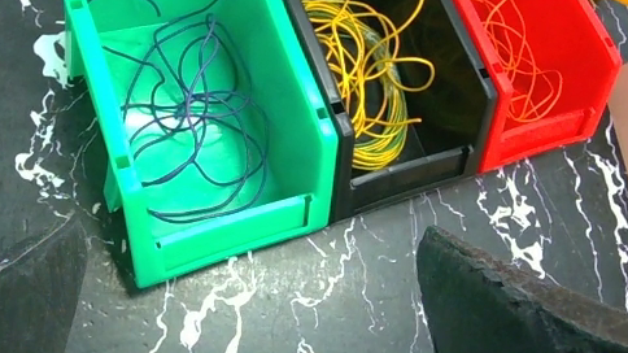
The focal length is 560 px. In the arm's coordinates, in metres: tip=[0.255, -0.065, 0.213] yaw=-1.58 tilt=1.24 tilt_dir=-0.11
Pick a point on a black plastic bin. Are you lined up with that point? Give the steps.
Black plastic bin: at (454, 104)
Going straight down, the gripper lands at: (150, 309)
Gap right in the picture ≈ 0.186 m
Gap up in the picture ≈ 0.135 m
Picture right, in the arm's axes = (cos(yaw), sin(yaw)) = (cos(-1.58), sin(-1.58)) = (-0.009, -1.000)
Picture up, in the arm's axes = (-sin(yaw), cos(yaw)) = (1.000, -0.009)
Move = gap right × picture right + gap up × picture up = 0.186 × (-0.009, -1.000) + 0.135 × (1.000, -0.009) = (0.133, -0.187) m
New position = tip + move = (0.255, -0.065) + (0.133, -0.187) = (0.388, -0.252) m
Distance to move = √(0.133² + (-0.187)²) = 0.229 m
Lined up (within 0.02 m)? 0.229 ≥ 0.02, so no
